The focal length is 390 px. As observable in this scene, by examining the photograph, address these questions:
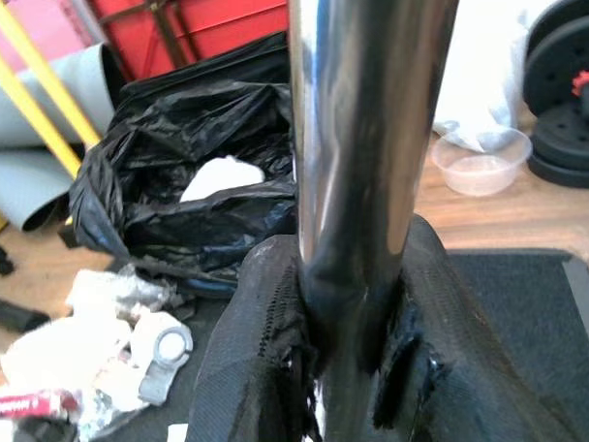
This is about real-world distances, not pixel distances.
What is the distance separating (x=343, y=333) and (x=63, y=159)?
123.8 cm

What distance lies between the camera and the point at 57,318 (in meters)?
0.871

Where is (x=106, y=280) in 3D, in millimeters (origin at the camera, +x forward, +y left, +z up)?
(866, 415, -131)

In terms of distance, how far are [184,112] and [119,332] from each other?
476 millimetres

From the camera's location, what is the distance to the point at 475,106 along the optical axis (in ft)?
2.707

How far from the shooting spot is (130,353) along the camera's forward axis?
2.207 ft

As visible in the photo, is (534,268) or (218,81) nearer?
(534,268)

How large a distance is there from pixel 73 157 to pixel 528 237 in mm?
1134

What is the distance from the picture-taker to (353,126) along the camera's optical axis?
6.7 cm

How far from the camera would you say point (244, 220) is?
2.092 feet

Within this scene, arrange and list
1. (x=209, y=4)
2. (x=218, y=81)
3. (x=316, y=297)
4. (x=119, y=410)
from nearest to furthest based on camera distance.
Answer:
(x=316, y=297), (x=119, y=410), (x=218, y=81), (x=209, y=4)

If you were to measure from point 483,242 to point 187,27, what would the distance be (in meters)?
0.944

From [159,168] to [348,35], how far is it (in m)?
0.857

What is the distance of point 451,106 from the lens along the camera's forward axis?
86.4 cm

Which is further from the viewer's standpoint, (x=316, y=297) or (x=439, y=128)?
(x=439, y=128)

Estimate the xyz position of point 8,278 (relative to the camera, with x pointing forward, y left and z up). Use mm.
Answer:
(1065, 778, -156)

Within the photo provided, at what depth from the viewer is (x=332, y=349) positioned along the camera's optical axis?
74 millimetres

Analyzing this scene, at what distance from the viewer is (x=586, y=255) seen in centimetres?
60.3

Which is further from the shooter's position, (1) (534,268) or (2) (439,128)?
(2) (439,128)

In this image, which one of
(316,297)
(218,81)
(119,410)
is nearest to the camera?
(316,297)

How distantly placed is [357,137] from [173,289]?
2.204 ft

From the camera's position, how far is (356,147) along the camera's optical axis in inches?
2.71

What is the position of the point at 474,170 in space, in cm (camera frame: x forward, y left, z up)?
(81.6, -37.0, 10.5)
